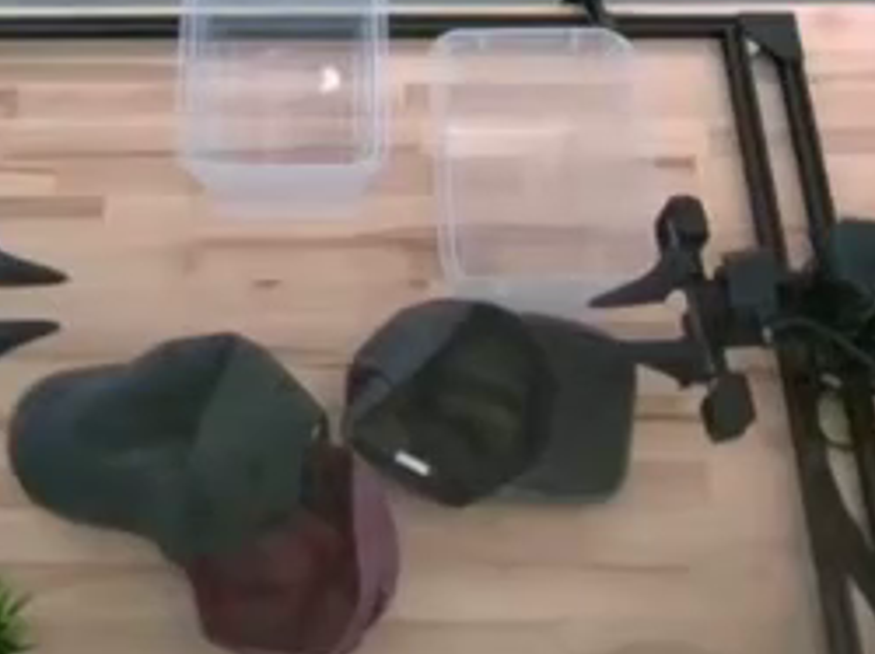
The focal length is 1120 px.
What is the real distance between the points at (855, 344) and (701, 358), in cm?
16.8
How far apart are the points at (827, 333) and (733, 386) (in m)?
0.103
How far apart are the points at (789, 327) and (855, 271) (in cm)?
6.0
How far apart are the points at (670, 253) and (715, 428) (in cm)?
13.6
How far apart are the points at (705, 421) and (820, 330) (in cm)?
11.2
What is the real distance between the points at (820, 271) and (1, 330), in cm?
61.6
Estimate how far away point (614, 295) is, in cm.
88.0
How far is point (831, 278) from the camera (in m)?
0.806
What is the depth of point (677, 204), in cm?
88.8
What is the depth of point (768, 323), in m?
0.798
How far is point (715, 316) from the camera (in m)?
0.873
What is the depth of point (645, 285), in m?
0.878
